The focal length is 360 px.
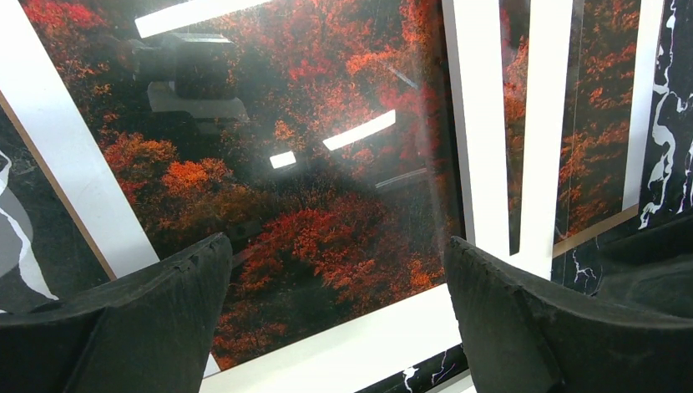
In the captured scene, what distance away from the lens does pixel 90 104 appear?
11.9 cm

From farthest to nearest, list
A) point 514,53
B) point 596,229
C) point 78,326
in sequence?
point 596,229 → point 514,53 → point 78,326

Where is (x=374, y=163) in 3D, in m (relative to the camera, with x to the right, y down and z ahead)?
(0.013, -0.015, 0.164)

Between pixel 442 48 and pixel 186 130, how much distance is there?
11.2 cm

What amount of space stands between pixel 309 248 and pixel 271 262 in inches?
0.70

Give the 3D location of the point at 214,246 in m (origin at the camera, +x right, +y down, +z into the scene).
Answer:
(-0.047, 0.018, 0.128)

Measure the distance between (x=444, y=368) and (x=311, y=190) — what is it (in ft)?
0.512

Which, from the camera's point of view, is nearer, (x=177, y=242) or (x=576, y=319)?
(x=576, y=319)

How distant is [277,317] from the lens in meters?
0.171

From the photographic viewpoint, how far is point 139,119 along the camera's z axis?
12.5 centimetres

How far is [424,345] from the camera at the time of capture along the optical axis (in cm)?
21.5

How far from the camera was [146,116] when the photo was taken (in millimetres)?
126

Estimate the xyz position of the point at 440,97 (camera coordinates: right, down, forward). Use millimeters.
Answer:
(43, -45, 166)

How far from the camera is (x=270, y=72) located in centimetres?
13.6

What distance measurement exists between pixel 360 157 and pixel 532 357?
103mm

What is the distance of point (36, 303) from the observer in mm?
132

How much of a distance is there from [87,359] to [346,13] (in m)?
0.134

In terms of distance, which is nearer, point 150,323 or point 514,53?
point 150,323

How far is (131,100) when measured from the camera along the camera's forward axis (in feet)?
0.403

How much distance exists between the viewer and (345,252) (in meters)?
0.173

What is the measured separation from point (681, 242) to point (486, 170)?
117mm

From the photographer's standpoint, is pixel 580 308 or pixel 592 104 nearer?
pixel 580 308

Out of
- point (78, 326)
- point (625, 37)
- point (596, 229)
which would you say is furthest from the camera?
point (596, 229)
